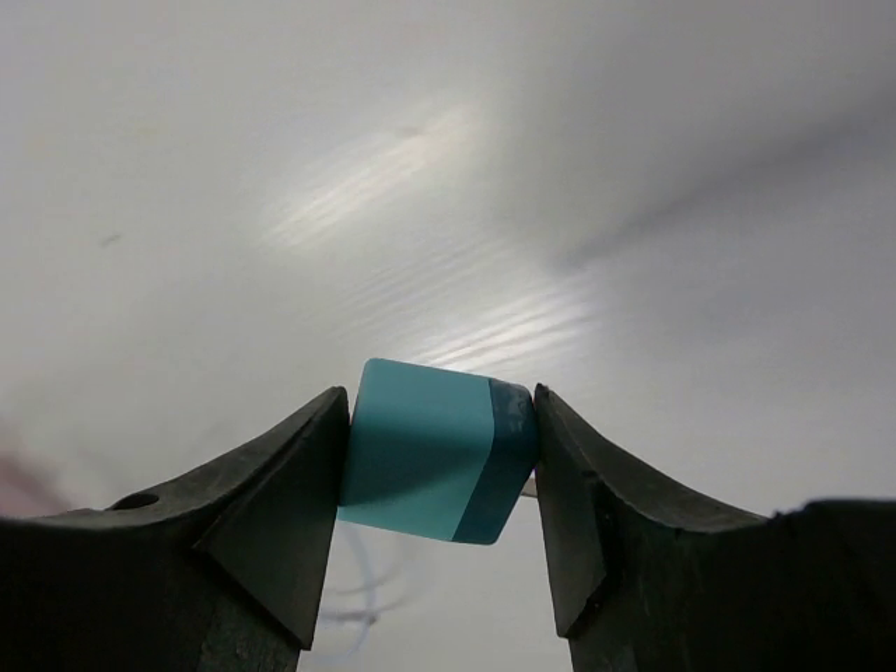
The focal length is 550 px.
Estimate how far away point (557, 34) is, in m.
0.192
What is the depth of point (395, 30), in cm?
20.6
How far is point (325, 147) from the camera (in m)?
0.232
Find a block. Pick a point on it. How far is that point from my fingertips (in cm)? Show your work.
Where the fingertips would meet: at (439, 401), depth ≈ 14.9 cm
Block: at (443, 441), depth ≈ 13.0 cm
Ahead = object depth - fingertip depth = 13.0 - 14.9 = -1.9 cm
Right of the fingertips ≈ 0.2 cm
Down from the fingertips ≈ 0.7 cm
Straight-line distance = √(ahead² + right² + down²) = √((-1.9)² + 0.2² + 0.7²) = 2.0 cm
